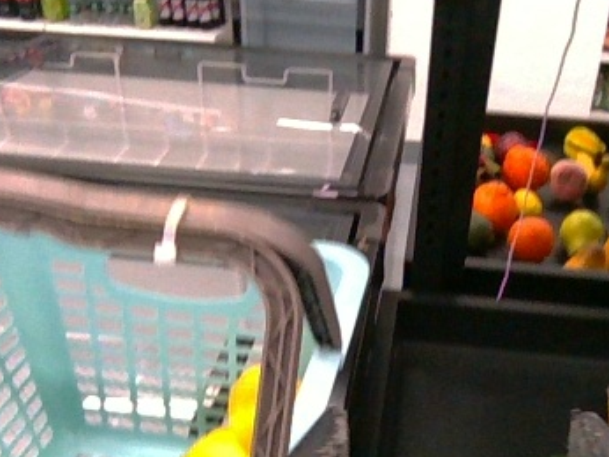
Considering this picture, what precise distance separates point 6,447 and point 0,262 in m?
0.13

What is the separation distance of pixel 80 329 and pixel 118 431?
0.303 feet

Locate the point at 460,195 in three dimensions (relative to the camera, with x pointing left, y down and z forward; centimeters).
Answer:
(-20.2, -4.2, 90.0)

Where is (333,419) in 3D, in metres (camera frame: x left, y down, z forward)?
(-0.004, 0.025, 0.092)

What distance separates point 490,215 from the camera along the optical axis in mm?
1191

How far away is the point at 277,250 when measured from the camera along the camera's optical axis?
10.98 inches

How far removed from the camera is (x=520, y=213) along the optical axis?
1220mm

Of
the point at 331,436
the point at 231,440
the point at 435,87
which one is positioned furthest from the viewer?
the point at 435,87

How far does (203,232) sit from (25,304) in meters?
0.31

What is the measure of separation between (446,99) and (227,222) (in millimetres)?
608

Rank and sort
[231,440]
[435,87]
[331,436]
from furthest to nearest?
[435,87] → [231,440] → [331,436]

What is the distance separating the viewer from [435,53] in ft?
2.69

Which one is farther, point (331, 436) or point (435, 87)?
point (435, 87)

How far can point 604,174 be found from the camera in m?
1.35

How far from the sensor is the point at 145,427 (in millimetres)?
569

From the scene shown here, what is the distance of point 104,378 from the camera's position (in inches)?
22.07

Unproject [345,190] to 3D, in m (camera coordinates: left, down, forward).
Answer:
(-0.063, -0.054, 1.039)

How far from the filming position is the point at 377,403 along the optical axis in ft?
2.46

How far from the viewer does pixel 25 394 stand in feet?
1.78

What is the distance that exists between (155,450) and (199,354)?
0.10m

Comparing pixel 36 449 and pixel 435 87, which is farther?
pixel 435 87

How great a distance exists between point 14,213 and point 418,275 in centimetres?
71.2

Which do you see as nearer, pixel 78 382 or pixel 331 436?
pixel 331 436
